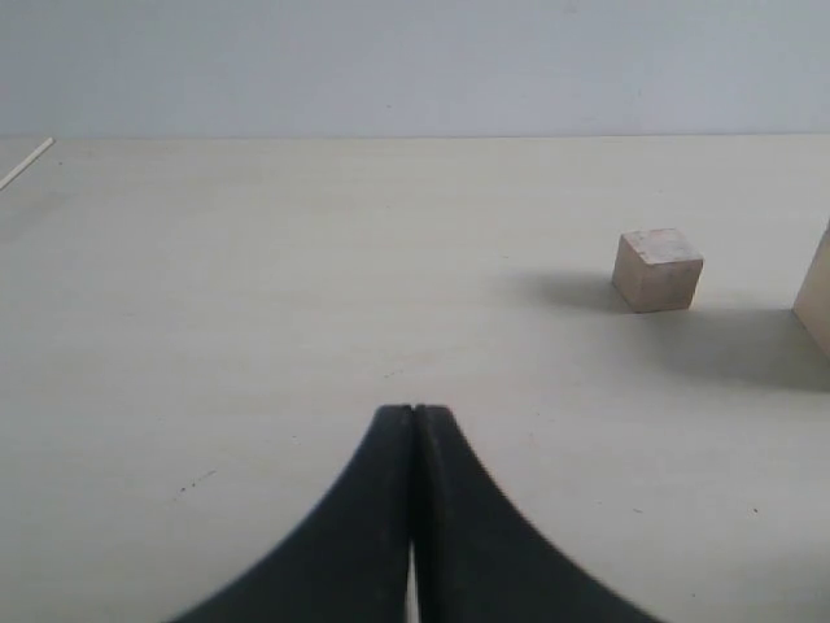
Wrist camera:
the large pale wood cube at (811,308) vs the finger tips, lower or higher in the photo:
higher
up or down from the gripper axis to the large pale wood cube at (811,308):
down
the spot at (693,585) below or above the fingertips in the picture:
below
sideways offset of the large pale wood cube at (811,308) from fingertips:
25 centimeters to the right
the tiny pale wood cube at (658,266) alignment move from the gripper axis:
15 centimeters to the right / 6 centimeters down
